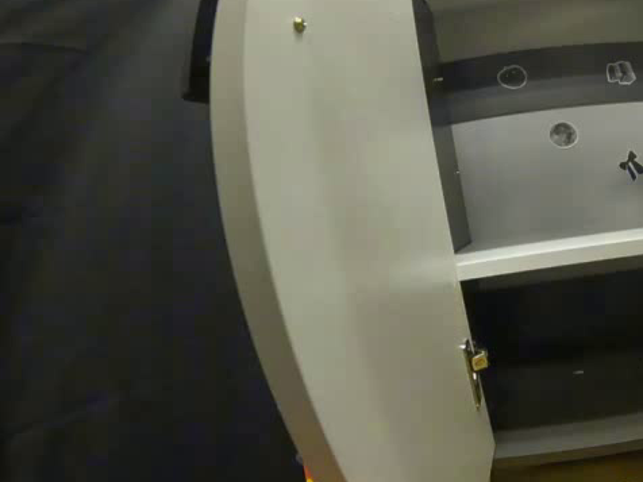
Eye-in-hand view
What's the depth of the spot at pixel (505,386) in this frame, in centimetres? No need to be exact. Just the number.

46

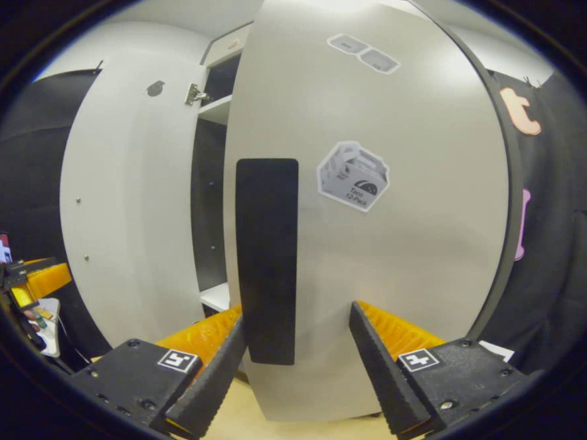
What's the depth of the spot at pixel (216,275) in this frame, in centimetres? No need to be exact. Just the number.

47

